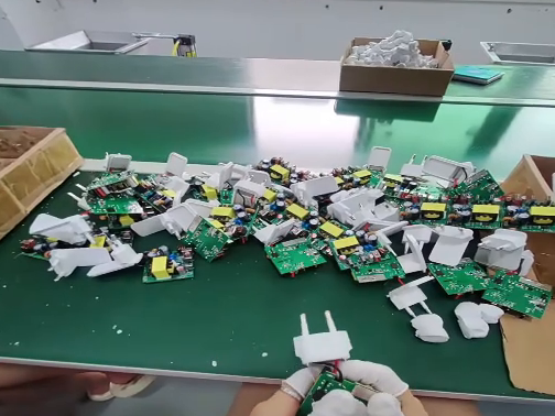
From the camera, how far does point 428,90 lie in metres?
0.847

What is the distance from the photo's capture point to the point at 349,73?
2.834 ft

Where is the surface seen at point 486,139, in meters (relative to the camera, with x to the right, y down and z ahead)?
(1.563, -0.657, 2.616)

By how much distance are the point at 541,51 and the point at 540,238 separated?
141.1cm

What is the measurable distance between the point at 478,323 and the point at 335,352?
16.3 centimetres

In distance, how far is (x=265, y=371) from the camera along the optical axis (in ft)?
0.854

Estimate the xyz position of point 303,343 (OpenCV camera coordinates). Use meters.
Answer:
(0.016, 0.112, 0.201)

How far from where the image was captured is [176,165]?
500mm

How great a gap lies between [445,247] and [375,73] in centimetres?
68.8

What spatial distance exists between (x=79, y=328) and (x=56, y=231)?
0.436 ft

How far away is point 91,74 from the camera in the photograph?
1661mm

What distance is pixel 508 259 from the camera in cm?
33.3

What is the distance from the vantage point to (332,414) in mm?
162

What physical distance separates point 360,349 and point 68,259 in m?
0.308

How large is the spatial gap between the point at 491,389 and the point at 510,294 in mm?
115

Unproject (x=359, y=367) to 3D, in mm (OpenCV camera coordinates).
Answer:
(49, 126, 189)

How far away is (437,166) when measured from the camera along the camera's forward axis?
41.0 cm

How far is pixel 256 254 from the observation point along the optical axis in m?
0.381
